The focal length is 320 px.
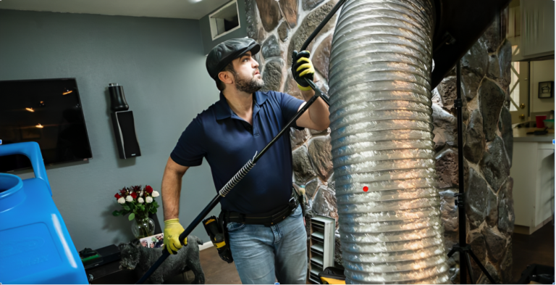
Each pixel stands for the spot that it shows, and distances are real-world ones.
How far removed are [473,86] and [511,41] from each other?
0.29m

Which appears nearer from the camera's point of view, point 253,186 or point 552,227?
point 253,186

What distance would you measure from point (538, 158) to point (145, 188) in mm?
2801

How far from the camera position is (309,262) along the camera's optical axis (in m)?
2.21

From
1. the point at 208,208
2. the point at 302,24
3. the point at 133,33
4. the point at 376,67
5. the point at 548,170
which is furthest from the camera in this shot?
the point at 133,33

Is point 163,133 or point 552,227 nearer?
point 552,227

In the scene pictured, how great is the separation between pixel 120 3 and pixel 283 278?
248cm

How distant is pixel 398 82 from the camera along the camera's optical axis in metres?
0.73

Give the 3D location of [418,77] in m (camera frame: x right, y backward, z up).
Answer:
(0.34, -0.77, 0.16)

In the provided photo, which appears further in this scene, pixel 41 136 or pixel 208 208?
pixel 41 136

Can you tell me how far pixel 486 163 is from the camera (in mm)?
1777

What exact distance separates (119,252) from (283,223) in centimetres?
188

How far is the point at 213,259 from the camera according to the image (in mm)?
3072

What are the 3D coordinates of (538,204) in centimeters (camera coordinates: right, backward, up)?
(148, -179, -35)

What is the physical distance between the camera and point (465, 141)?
166cm

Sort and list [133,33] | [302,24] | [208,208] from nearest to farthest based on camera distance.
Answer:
[208,208], [302,24], [133,33]

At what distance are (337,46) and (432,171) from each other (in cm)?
39

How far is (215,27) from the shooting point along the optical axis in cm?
311

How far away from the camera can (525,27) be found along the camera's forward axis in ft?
4.75

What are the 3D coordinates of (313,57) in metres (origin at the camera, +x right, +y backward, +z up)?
(0.23, -2.10, 0.56)

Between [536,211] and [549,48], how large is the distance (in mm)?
987

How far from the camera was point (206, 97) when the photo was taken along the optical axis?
10.9 feet

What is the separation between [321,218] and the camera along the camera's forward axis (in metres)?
2.12
